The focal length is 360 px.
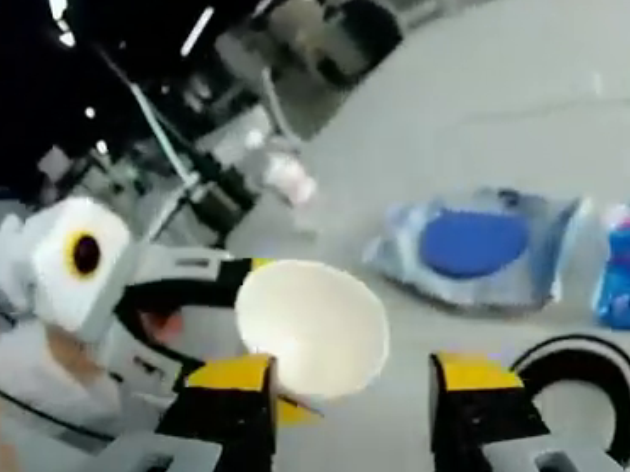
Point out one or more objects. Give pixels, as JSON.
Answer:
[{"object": "black coiled cable", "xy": [585, 391]}]

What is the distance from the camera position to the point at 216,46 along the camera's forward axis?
4.204m

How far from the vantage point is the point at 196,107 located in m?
4.511

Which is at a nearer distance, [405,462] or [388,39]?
[405,462]

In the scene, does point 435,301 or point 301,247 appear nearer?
point 435,301

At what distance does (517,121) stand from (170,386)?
0.449 metres

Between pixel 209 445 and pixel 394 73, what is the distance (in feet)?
2.972

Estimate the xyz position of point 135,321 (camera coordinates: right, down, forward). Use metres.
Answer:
(-0.113, 0.056, 0.202)

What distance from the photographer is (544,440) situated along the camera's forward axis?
56mm

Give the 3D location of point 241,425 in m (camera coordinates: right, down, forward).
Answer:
(-0.017, 0.043, 0.072)

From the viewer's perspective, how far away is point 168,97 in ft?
14.412

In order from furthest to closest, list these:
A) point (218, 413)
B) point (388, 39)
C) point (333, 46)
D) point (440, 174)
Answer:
point (333, 46) > point (388, 39) > point (440, 174) > point (218, 413)

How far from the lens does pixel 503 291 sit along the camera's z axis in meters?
0.248

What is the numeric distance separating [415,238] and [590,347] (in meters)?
0.206

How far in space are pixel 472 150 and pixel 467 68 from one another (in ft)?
0.883

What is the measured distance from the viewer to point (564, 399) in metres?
0.172

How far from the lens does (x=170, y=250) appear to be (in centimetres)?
21.9

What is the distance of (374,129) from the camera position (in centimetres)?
66.1
